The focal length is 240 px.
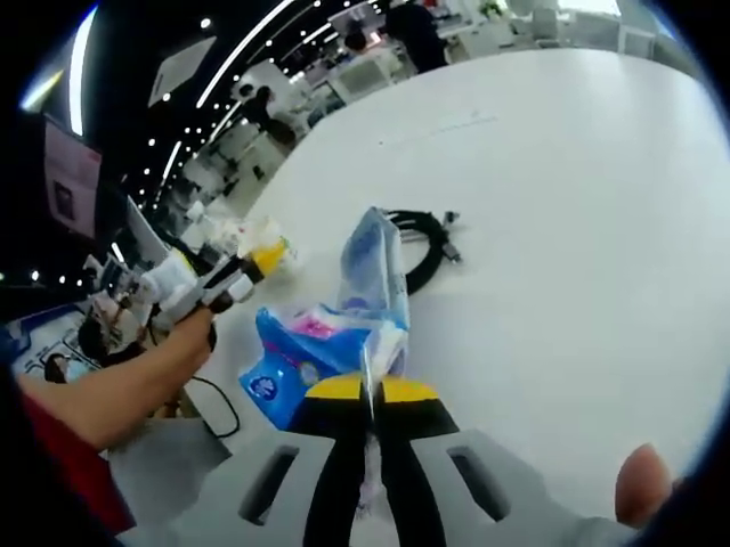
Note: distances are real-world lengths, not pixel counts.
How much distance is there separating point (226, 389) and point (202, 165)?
6027 millimetres

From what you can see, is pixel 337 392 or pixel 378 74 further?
pixel 378 74

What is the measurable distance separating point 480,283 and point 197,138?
6.369 m

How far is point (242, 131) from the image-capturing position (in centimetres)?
418.7

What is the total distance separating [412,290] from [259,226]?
0.241m

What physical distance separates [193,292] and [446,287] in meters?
0.283

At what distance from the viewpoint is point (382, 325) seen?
4.80 inches

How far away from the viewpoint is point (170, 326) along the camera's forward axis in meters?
0.224

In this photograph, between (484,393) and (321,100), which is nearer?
(484,393)

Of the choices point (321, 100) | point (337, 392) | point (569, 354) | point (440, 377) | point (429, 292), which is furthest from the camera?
point (321, 100)

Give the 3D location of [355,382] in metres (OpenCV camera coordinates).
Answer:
(-0.006, 0.050, 0.097)

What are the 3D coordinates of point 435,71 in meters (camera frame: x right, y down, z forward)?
(0.244, -0.743, 0.658)

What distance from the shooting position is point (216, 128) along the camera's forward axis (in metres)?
4.041

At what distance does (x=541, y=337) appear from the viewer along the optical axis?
0.138m

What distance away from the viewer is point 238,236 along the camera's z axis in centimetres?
35.8

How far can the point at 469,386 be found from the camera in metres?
0.150

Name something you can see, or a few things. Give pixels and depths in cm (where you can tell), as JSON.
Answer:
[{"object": "tissue pack", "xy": [331, 342]}, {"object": "white worktop", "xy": [570, 228], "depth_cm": 16.0}, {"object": "black coiled cable", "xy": [424, 245]}]

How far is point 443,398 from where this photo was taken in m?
0.155
